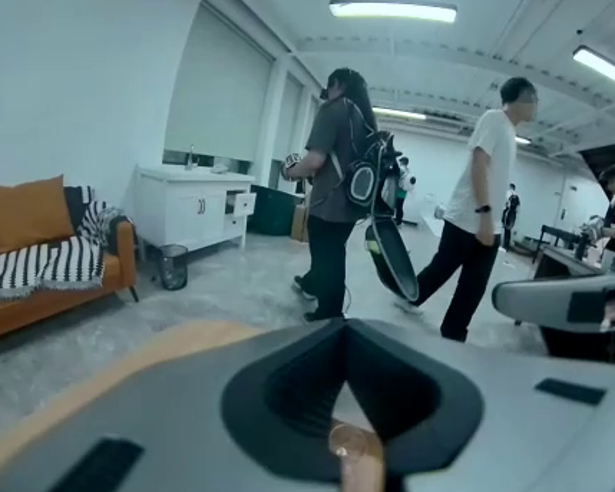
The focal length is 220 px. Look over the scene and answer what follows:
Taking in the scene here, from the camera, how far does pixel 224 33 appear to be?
5.640 ft

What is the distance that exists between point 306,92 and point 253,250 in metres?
3.197

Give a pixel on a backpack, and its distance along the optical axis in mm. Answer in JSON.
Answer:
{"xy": [350, 171], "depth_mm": 956}

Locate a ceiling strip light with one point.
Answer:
(392, 10)

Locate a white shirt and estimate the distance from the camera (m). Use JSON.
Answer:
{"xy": [495, 182], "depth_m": 0.811}

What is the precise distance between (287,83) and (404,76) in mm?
2065

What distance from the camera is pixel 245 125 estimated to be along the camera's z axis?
2.682m

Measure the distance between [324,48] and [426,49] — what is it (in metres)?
1.412

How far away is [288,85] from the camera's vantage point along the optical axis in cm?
314.9

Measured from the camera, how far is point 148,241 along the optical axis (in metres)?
1.607

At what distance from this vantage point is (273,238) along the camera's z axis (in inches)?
113.71

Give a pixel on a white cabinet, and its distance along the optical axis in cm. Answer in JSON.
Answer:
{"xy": [194, 210], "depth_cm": 169.2}

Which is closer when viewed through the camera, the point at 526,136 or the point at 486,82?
the point at 486,82

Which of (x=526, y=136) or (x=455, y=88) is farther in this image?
(x=526, y=136)

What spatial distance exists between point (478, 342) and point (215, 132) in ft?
10.648

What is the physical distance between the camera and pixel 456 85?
8.109ft

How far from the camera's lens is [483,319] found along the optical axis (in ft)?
4.820

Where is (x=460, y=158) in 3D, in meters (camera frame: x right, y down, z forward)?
(3.689, -2.067, 4.133)

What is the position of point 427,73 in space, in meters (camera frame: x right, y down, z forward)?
(1.855, -2.744, 2.446)

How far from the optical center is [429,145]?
437.3 centimetres

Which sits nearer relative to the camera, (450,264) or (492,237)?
(492,237)
